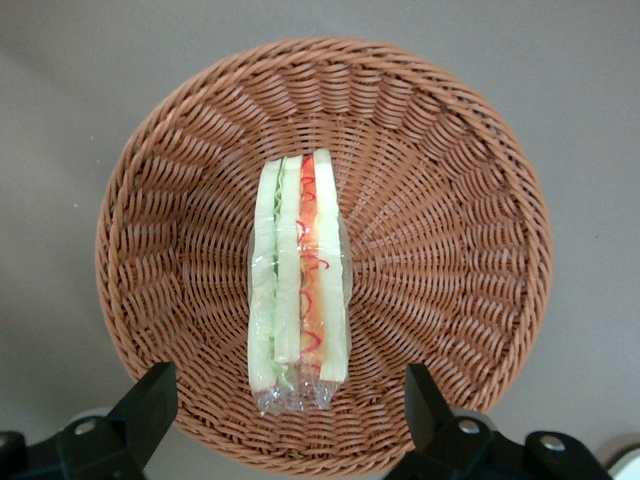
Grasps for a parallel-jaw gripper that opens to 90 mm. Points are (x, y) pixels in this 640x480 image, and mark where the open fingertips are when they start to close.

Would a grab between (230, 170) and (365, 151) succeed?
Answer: No

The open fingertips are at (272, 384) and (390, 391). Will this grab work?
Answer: No

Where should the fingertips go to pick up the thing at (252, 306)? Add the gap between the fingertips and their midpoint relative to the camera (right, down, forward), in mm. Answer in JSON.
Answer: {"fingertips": [[214, 312], [383, 303]], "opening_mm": 90, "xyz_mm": [-13, 33, 205]}

